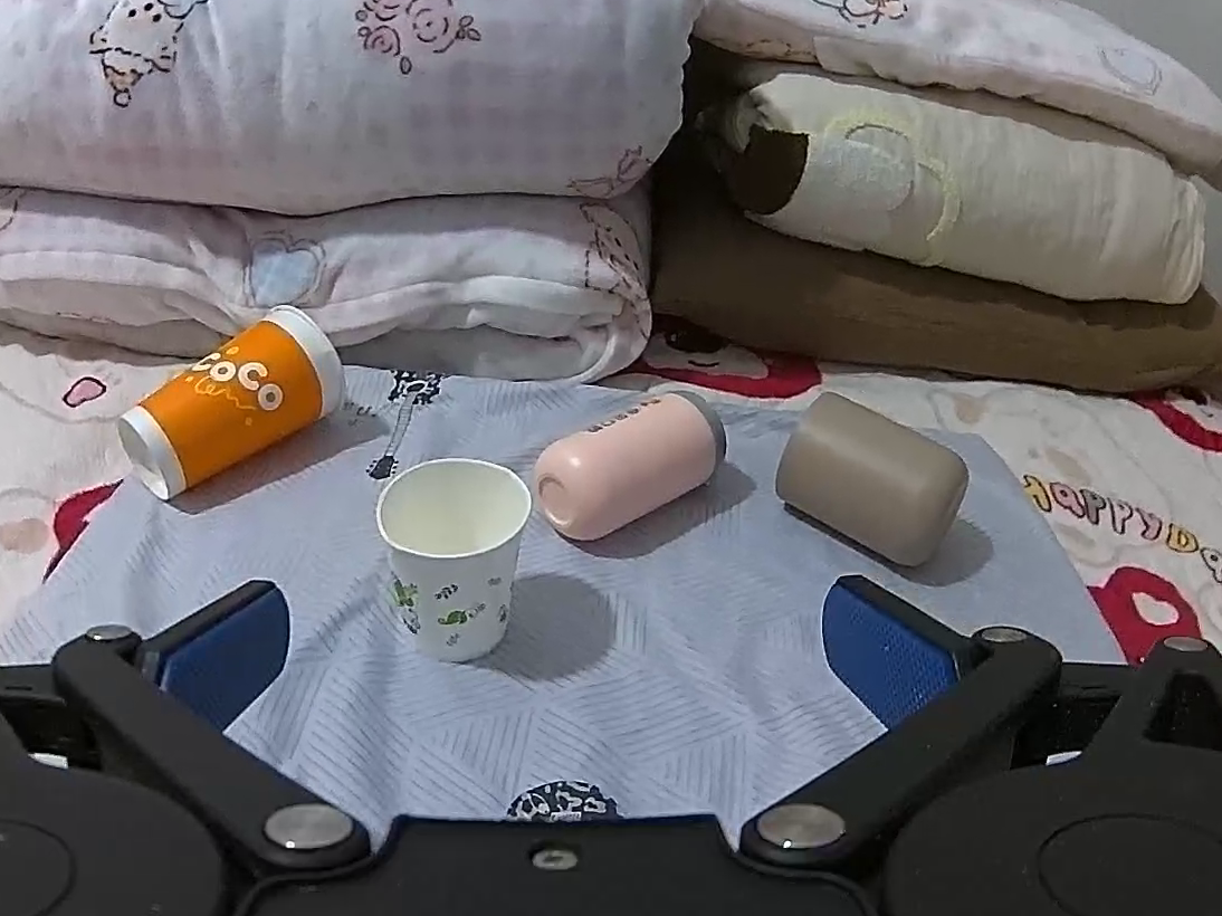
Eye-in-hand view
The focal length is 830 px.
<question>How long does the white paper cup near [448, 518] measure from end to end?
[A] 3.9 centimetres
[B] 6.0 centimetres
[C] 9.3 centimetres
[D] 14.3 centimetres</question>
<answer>[C] 9.3 centimetres</answer>
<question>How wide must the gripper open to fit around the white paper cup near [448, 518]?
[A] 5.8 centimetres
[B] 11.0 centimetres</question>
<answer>[A] 5.8 centimetres</answer>
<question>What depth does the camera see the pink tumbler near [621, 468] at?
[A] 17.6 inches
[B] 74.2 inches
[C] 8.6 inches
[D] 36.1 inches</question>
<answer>[A] 17.6 inches</answer>
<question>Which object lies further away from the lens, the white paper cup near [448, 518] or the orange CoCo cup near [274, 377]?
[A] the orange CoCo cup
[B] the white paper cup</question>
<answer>[A] the orange CoCo cup</answer>
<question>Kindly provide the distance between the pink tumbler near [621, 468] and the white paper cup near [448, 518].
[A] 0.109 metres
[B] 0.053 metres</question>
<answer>[A] 0.109 metres</answer>
